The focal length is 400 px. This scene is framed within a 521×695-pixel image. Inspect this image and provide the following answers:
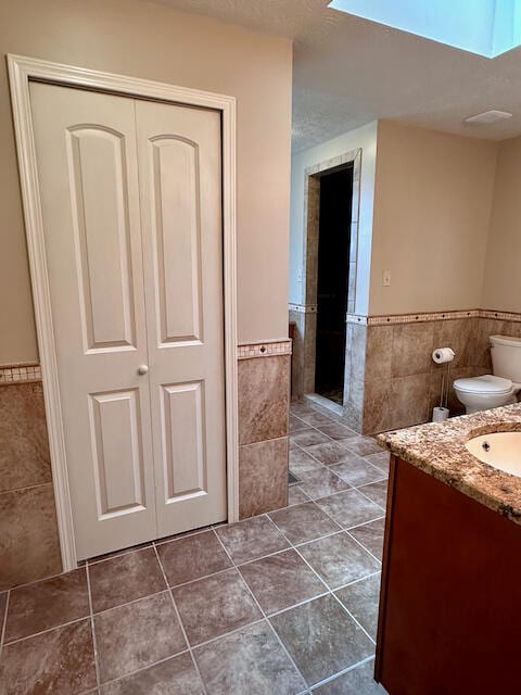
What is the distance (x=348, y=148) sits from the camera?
3.11 m

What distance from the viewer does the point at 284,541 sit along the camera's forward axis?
6.58 feet

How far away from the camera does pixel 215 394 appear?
78.7 inches

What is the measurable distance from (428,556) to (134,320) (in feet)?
4.59

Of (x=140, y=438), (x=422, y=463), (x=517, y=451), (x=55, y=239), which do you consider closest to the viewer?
(x=422, y=463)

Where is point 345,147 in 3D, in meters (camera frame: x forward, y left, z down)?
(3.14, -0.67, -1.57)

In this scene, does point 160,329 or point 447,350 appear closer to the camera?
point 160,329

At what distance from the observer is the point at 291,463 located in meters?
2.82

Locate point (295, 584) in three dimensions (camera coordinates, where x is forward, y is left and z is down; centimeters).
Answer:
(173, -15, 103)

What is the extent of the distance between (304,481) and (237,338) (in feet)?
3.79

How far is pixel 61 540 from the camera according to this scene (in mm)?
1772

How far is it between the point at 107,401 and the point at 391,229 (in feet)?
7.71

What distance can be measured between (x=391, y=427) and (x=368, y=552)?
1561mm

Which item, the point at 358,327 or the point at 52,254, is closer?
the point at 52,254

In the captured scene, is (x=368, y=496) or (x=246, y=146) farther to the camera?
(x=368, y=496)

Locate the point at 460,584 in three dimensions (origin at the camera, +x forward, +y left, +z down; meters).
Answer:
(0.99, -0.50, 0.59)

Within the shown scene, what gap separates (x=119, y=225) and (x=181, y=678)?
1689 millimetres

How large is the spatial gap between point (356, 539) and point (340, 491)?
1.46ft

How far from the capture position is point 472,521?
944 millimetres

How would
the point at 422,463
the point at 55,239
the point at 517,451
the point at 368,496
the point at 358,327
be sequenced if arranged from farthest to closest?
1. the point at 358,327
2. the point at 368,496
3. the point at 55,239
4. the point at 517,451
5. the point at 422,463

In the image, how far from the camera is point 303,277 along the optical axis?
3881 millimetres

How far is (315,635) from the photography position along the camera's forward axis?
149 centimetres

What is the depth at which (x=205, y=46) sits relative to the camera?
66.6 inches
